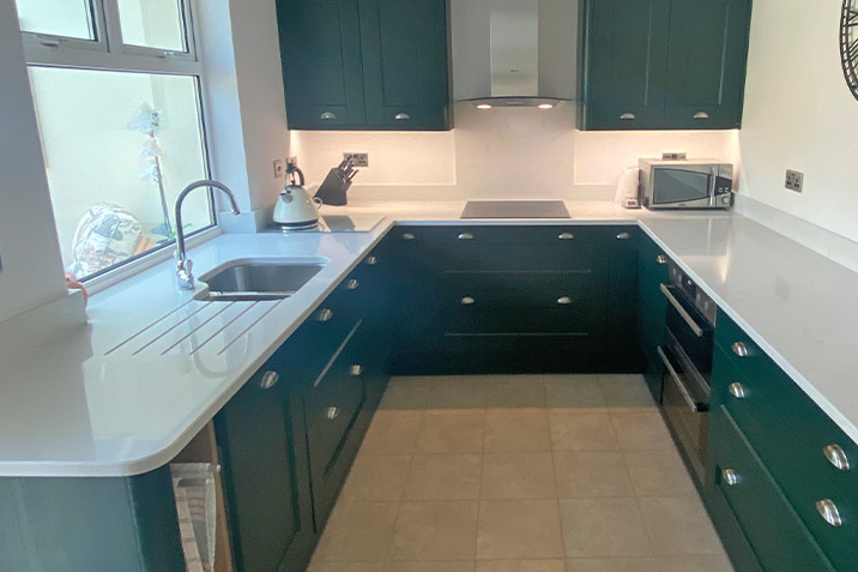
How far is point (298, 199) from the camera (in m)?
3.056
